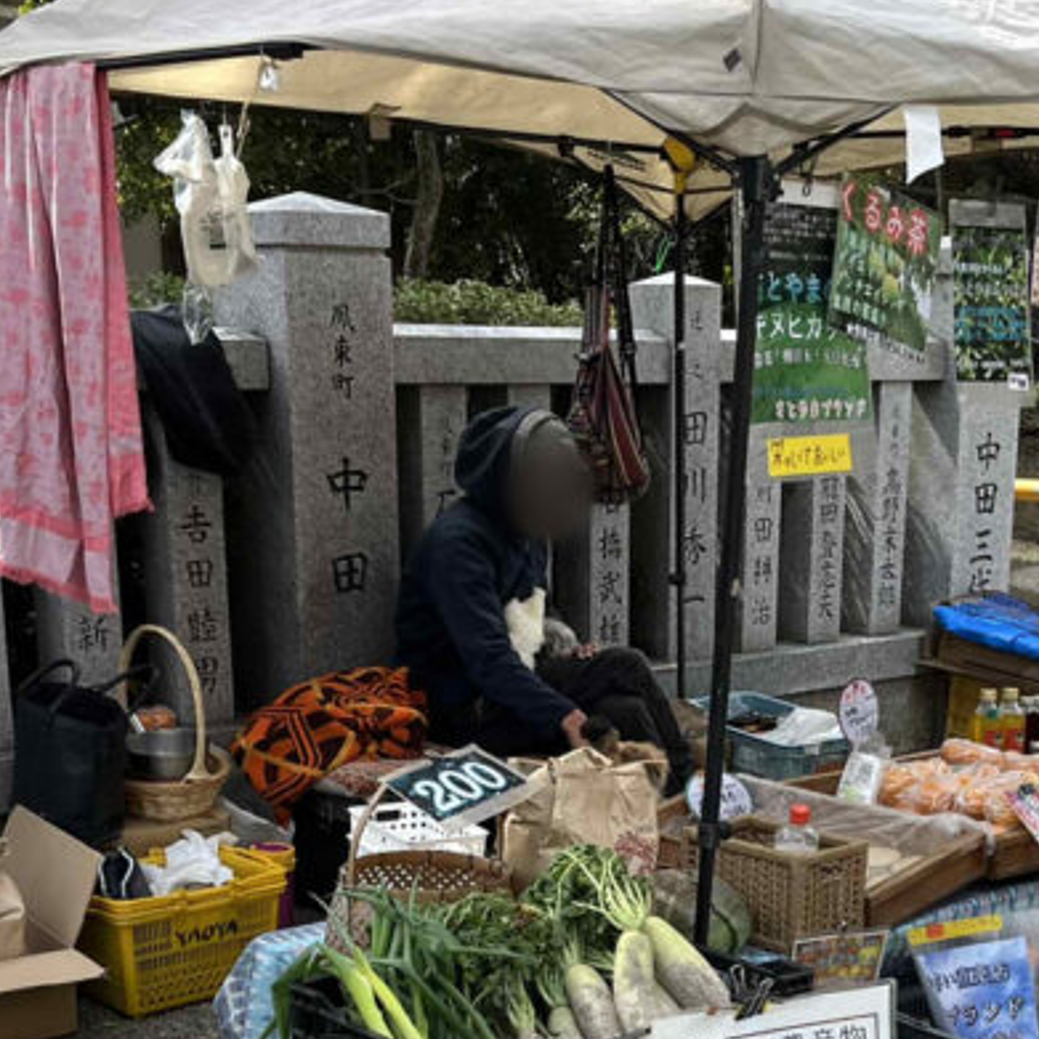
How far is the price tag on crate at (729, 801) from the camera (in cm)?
458.2
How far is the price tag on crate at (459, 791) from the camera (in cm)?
376.0
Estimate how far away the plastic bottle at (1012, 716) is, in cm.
603.1
